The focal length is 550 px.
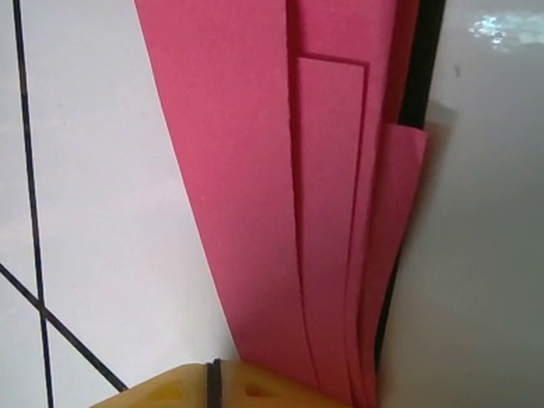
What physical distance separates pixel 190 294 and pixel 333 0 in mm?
58

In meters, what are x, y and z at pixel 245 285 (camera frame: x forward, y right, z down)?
(0.085, -0.004, 0.013)

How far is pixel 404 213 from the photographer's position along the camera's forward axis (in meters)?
0.07

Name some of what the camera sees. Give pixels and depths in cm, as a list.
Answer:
- pink paper (232, 60): 7.4 cm

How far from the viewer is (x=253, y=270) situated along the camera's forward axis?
0.08m

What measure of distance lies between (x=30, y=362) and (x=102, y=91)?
109 mm

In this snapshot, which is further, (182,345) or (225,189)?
(182,345)

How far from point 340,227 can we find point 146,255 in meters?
0.05

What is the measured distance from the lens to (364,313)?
0.238 feet

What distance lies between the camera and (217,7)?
0.07 meters

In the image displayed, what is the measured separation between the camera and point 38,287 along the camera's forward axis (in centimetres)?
15.0

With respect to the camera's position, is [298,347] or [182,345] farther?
[182,345]

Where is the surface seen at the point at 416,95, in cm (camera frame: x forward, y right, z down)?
(6.1, 1.5, -1.2)

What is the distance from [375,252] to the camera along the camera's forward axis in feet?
0.23

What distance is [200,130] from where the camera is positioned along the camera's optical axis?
82 millimetres

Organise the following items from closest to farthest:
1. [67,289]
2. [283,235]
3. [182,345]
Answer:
[283,235]
[182,345]
[67,289]

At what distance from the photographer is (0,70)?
134mm
